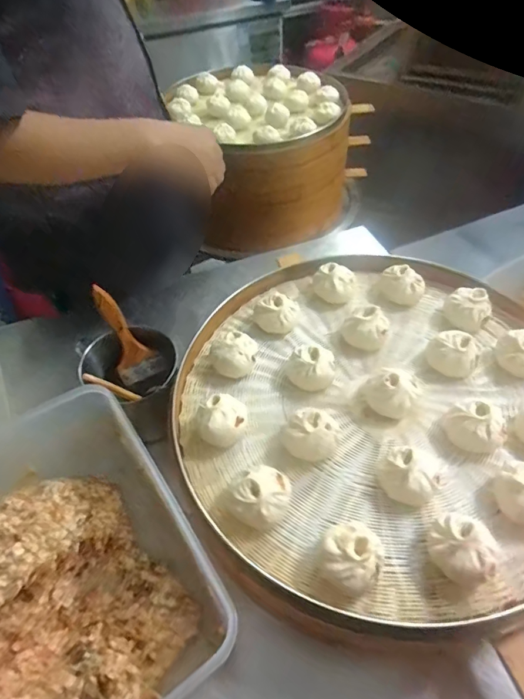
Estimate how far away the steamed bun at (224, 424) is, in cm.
51.6
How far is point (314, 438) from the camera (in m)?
0.471
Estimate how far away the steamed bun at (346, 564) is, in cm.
41.3
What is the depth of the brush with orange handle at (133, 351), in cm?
60.6
